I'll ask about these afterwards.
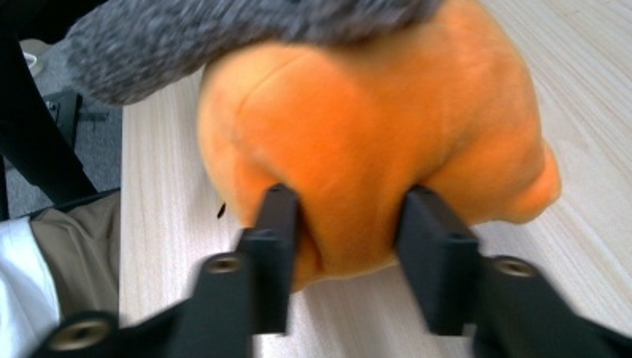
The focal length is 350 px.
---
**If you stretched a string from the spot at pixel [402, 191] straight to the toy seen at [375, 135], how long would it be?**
1.7 cm

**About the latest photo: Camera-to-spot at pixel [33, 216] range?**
29.3 cm

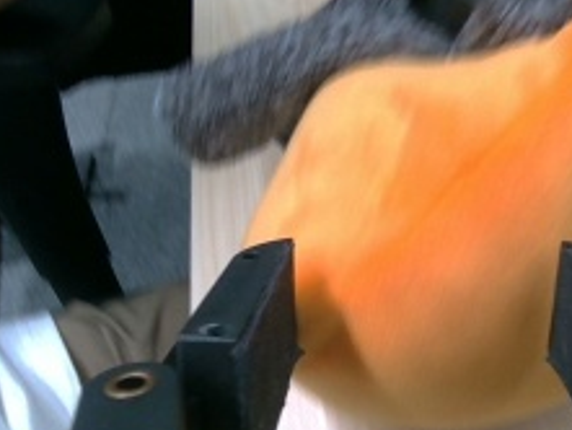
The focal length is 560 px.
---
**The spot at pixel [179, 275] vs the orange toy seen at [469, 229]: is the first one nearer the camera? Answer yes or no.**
No

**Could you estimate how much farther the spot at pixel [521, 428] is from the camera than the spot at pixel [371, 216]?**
5.5 cm

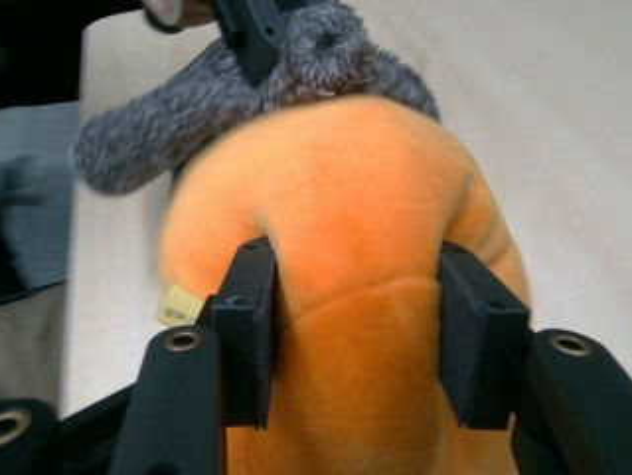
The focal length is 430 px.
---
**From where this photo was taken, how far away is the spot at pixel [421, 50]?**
35.0 cm

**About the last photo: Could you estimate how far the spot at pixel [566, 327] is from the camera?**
19.6 cm

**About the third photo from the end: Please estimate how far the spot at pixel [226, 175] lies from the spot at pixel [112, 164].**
114.5 cm

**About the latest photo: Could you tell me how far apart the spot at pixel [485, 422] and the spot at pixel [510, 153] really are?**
23.2 cm

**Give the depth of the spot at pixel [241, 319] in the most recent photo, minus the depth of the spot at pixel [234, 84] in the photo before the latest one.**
-10.6 cm

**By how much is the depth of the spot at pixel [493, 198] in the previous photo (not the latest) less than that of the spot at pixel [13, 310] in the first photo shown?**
11.0 cm

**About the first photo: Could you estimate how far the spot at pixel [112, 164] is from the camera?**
106.7 cm

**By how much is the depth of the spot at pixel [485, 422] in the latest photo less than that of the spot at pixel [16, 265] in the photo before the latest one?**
123.9 cm

